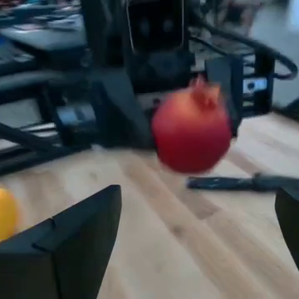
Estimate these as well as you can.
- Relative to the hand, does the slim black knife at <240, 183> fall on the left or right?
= right
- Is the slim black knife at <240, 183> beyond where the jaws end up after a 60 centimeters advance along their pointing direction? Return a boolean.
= False
